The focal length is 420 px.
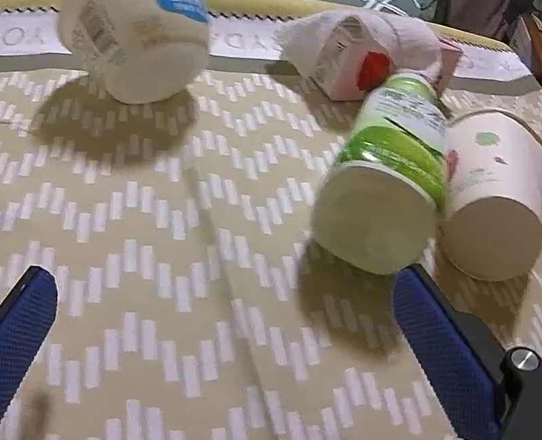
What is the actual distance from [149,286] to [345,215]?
0.08m

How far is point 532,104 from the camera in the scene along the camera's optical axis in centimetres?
37.2

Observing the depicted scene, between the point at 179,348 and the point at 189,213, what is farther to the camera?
the point at 189,213

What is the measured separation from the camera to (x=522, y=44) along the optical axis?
5.059 ft

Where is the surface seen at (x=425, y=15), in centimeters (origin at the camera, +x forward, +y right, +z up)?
(121.4, 54.8, 66.7)

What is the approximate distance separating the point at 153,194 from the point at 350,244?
0.09 meters

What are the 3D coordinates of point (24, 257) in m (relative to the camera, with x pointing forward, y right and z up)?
(0.150, -0.101, -0.019)

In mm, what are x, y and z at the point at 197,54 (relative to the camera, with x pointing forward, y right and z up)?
(205, -38, 87)

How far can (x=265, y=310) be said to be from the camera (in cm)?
16.5

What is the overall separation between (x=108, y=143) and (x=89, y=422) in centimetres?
14.1

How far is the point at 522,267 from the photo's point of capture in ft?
0.60

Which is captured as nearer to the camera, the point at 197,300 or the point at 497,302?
the point at 197,300

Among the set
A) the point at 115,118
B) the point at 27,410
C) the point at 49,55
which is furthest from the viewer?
the point at 49,55

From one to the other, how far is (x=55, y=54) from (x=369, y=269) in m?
0.24

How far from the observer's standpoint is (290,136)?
0.24 meters

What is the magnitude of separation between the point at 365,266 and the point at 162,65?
139 mm

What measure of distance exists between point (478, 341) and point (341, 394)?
82 mm

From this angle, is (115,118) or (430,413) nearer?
(430,413)

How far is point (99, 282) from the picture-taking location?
6.07 inches

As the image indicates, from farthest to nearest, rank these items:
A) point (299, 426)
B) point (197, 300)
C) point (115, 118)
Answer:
1. point (115, 118)
2. point (197, 300)
3. point (299, 426)

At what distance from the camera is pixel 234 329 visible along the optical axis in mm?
157

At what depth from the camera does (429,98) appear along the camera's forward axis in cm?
23.2

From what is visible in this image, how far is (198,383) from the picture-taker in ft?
0.46
